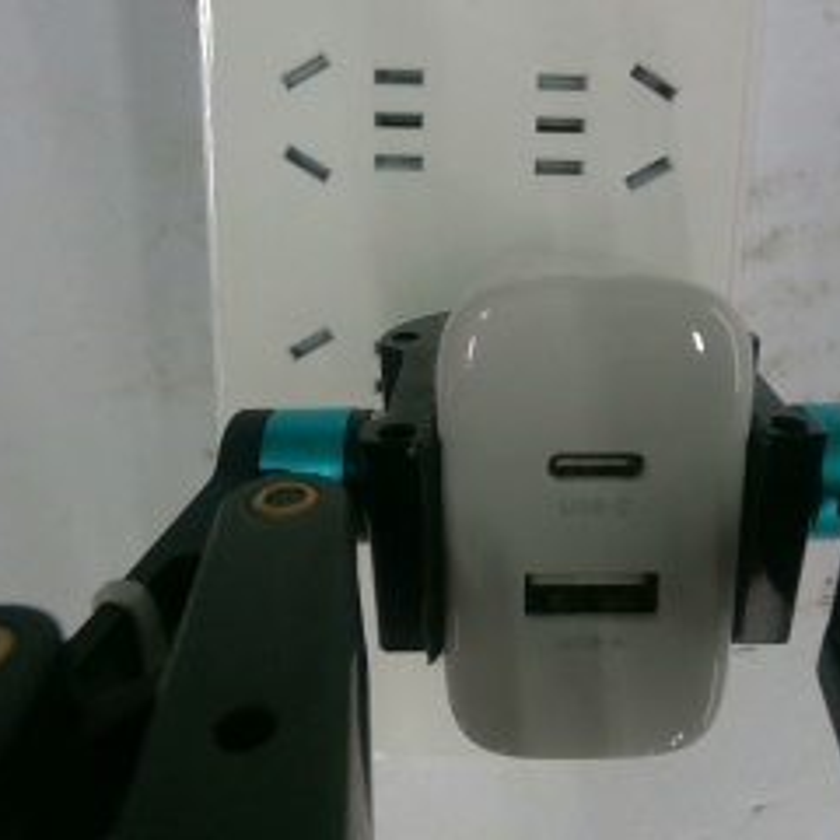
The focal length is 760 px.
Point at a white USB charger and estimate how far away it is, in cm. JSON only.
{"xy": [600, 404], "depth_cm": 8.3}
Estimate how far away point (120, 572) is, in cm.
16.3
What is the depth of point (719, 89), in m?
0.12
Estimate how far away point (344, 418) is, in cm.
8.6
